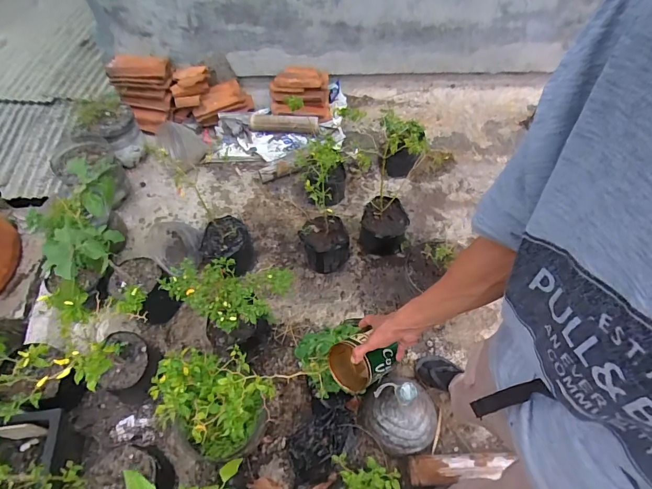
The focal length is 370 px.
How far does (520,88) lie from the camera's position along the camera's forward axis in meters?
2.062

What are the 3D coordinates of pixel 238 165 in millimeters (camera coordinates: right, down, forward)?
(-440, -401, 1868)

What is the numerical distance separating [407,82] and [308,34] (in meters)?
0.593

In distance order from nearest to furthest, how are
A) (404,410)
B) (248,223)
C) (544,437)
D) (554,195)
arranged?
1. (554,195)
2. (544,437)
3. (404,410)
4. (248,223)

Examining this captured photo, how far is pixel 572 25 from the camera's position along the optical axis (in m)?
1.742

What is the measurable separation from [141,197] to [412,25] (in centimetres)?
153.0

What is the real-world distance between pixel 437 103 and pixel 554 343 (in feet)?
6.506

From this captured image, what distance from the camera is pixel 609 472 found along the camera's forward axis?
1.172 ft

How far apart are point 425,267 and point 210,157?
47.09 inches

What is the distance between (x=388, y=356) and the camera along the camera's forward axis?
0.706m

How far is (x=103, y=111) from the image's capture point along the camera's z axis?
1.627 meters

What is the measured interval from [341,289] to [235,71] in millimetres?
1358

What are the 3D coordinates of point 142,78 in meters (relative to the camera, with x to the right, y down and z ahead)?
(-0.909, -0.823, 1.831)

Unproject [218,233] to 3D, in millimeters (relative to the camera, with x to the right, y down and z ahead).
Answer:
(-413, -43, 1421)

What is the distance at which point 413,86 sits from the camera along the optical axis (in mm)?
2068

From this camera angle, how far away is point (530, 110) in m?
2.010

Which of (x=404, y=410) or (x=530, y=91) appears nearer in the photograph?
(x=404, y=410)

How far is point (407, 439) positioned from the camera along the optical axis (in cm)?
109.8

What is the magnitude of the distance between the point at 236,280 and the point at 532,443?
2.540 ft

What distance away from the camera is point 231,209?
1.724m

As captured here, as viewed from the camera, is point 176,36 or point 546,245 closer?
point 546,245

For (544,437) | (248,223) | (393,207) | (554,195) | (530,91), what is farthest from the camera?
(530,91)

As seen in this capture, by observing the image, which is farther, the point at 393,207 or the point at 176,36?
the point at 176,36
